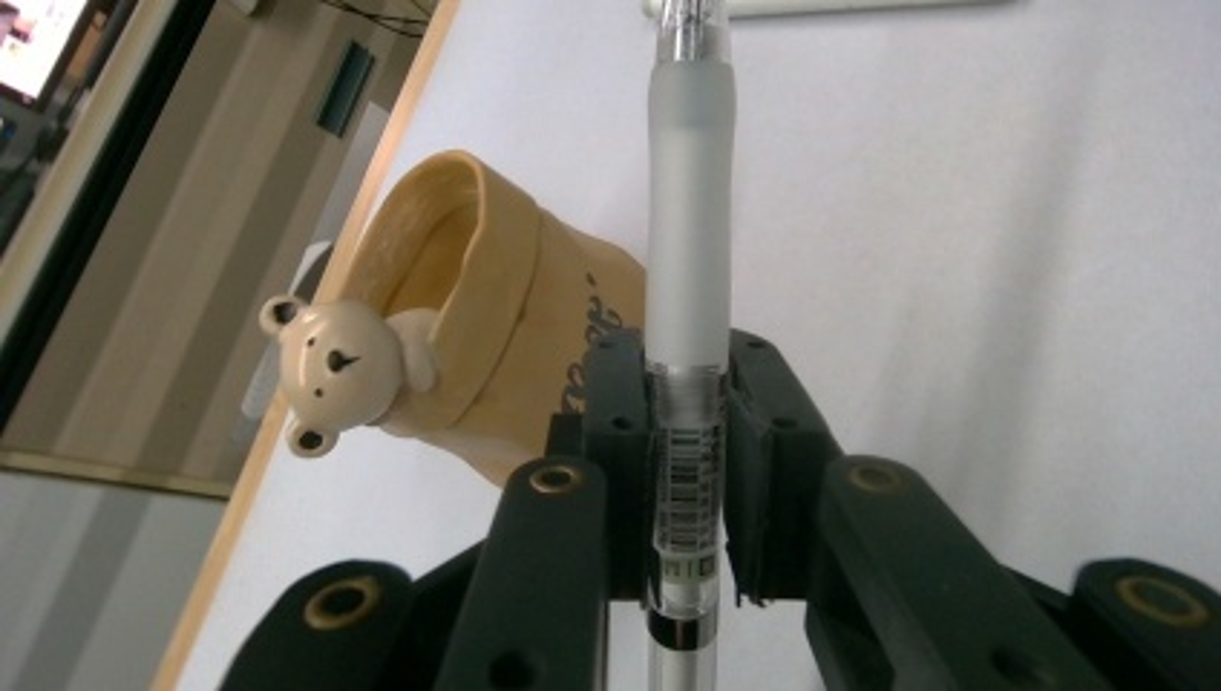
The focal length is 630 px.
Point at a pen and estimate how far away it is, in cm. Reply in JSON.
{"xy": [692, 73], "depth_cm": 8.1}
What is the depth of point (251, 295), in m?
1.30
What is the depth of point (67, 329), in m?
1.09
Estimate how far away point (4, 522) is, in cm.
103.5
